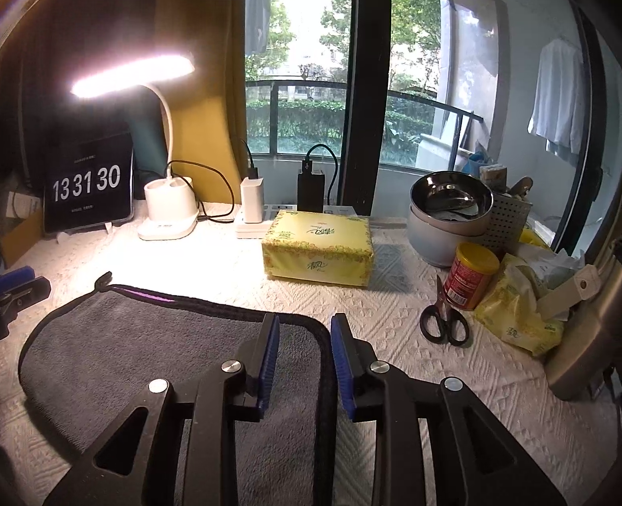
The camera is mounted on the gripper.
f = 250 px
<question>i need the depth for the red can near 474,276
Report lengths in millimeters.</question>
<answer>223 millimeters</answer>
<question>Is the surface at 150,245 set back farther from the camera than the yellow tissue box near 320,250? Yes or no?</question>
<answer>yes</answer>
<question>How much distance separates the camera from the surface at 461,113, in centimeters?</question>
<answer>154.2 centimeters</answer>
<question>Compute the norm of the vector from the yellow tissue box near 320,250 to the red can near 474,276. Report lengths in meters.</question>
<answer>0.172 meters</answer>
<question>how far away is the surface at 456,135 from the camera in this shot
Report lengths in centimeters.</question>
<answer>165.3 centimeters</answer>
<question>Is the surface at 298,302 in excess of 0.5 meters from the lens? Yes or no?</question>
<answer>no</answer>
